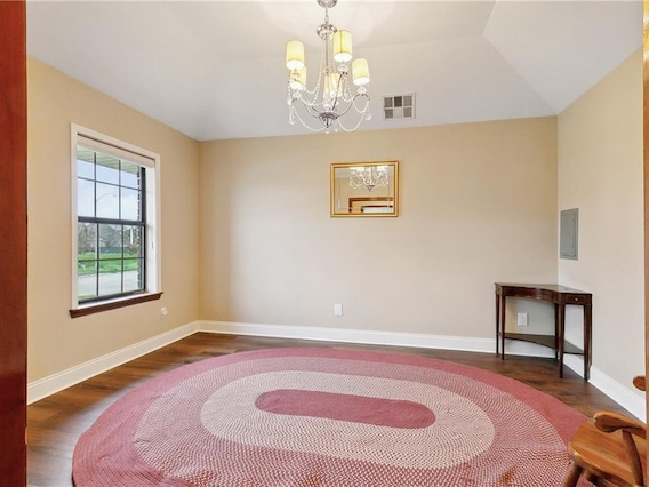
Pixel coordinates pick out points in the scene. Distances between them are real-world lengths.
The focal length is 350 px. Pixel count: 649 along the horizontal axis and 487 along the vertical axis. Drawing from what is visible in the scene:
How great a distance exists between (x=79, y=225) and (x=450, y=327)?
381 centimetres

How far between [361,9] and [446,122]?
1.66 meters

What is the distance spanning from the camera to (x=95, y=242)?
3.26m

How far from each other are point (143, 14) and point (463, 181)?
3300 millimetres

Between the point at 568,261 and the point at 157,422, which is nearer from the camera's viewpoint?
the point at 157,422

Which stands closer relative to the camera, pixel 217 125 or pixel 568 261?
pixel 568 261

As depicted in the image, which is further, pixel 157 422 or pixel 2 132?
pixel 157 422

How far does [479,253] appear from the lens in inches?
148

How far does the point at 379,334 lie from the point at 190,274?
8.17 ft

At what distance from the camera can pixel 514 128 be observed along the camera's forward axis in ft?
12.0

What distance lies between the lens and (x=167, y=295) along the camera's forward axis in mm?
4057

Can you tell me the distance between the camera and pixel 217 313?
455cm

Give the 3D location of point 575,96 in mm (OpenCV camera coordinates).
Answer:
(2310, -1351, 3147)

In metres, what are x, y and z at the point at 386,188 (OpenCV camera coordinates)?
(0.72, -0.64, 3.98)

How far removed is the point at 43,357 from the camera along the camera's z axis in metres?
2.70

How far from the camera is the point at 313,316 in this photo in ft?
13.9

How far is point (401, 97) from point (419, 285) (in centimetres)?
203

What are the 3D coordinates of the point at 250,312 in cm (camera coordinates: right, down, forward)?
(-94, 88, 444)

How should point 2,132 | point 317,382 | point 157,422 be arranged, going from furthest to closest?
point 317,382 > point 157,422 > point 2,132

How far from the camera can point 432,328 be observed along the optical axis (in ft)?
12.8

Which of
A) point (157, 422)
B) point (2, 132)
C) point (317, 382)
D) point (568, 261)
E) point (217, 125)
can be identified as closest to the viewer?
point (2, 132)

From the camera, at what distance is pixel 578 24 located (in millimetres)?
2407

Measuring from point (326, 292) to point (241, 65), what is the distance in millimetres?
2603
